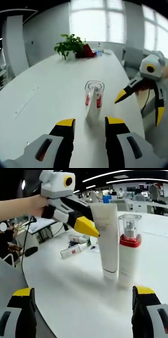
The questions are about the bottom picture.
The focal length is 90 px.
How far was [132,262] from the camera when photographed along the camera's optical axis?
0.152 metres

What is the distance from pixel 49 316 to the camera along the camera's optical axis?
17.5 centimetres

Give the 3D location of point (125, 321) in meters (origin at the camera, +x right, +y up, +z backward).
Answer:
(0.084, -0.139, -0.133)

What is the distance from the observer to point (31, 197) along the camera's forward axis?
0.178 metres

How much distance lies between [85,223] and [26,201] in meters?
0.174

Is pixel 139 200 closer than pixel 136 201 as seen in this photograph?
No

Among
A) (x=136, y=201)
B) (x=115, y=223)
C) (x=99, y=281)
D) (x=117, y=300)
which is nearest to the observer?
(x=115, y=223)

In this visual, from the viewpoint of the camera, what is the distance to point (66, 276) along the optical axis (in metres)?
0.288

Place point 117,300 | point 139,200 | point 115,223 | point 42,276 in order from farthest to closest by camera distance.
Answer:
1. point 139,200
2. point 42,276
3. point 117,300
4. point 115,223

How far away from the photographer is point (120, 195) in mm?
4690

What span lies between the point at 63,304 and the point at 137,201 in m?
3.122

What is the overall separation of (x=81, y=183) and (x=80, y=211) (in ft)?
20.934

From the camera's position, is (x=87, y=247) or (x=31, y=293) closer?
(x=31, y=293)

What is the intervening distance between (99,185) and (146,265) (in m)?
6.481

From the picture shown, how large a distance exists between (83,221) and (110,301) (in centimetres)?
18.5

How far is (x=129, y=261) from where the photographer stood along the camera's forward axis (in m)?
0.153

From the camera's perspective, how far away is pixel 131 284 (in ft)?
0.624

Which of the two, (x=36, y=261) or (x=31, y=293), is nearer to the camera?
(x=31, y=293)

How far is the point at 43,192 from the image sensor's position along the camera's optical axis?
0.532 ft

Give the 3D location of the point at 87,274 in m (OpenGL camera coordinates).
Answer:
(0.012, -0.064, -0.277)

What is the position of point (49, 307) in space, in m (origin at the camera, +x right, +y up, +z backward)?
(-0.091, -0.142, -0.198)

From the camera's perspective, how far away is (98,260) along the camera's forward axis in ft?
1.060

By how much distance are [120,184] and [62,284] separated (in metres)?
6.656
